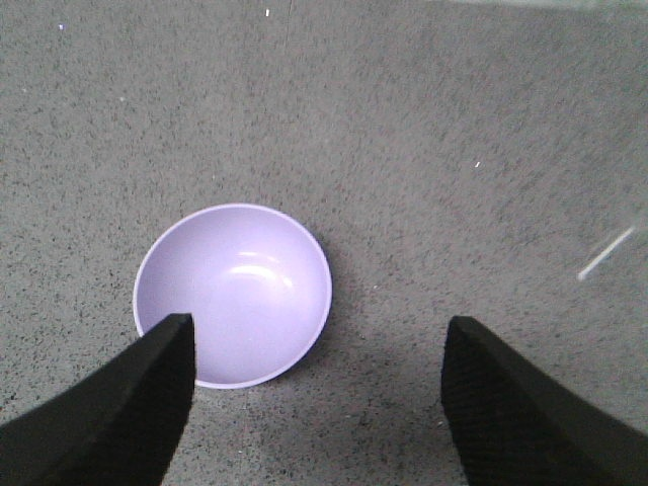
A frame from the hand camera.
### Is the gripper going to be short of the bowl at pixel 237,265 even after moving 10 centimetres in the direction it points?
A: No B: Yes
B

### Compute the lateral displacement of the bowl at pixel 237,265 from the center of the fingertips.
A: right 7 centimetres B: left 7 centimetres
B

